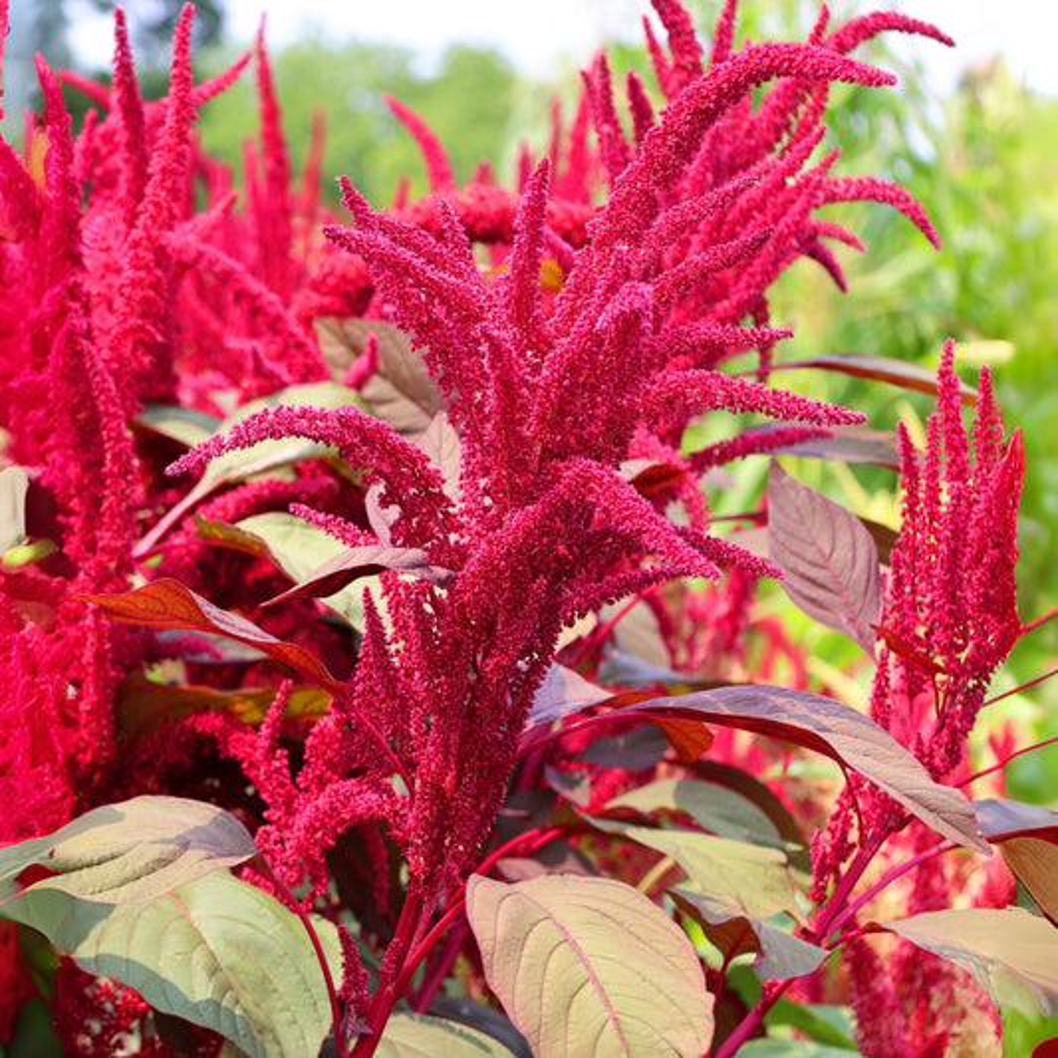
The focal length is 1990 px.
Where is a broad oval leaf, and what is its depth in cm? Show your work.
Location: (838, 745)
Edges: (640, 705), (989, 848)
Size in the image = √((989 - 640)² + (848 - 705)²) = 377 px
True size ≈ 16.0 cm
Distance = focal length × true size / size in the image = 1990 × 16.0 / 377 = 84.5 cm
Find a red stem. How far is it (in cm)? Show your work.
Location: (392, 973)
Edges: (364, 1057), (419, 896)
Size in the image = √((419 - 364)² + (1057 - 896)²) = 170 px
True size ≈ 7.4 cm
Distance = focal length × true size / size in the image = 1990 × 7.4 / 170 = 86.6 cm
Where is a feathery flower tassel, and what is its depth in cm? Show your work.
Location: (951, 580)
Edges: (927, 767), (983, 370)
Size in the image = √((983 - 927)² + (767 - 370)²) = 401 px
True size ≈ 18.3 cm
Distance = focal length × true size / size in the image = 1990 × 18.3 / 401 = 90.8 cm
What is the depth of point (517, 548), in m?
0.795
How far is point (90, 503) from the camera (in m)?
0.950
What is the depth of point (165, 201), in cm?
99.8
